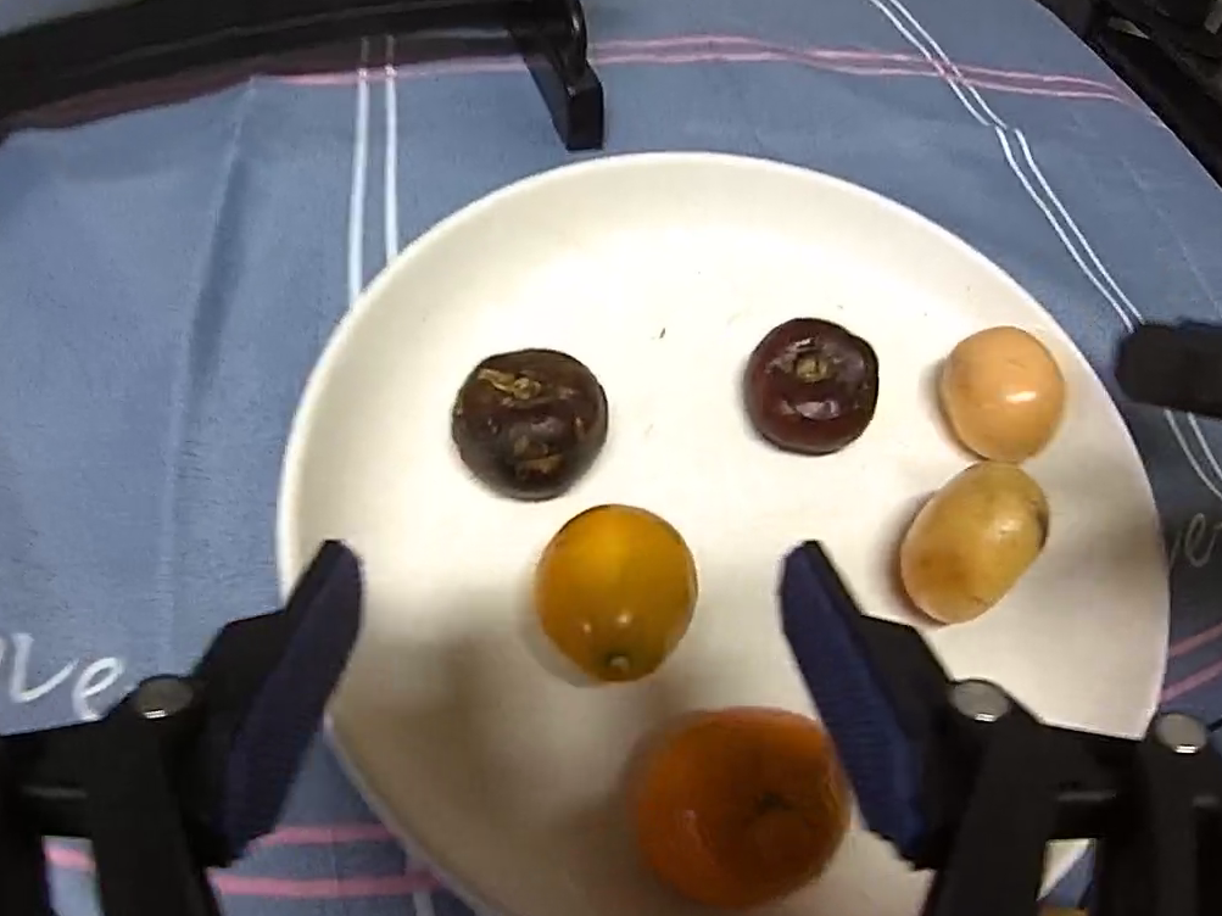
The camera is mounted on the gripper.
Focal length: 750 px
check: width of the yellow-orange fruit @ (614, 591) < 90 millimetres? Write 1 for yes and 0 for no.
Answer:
1
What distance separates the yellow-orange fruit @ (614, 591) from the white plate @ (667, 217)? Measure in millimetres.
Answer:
145
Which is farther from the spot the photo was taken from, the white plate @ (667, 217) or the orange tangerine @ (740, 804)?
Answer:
white plate
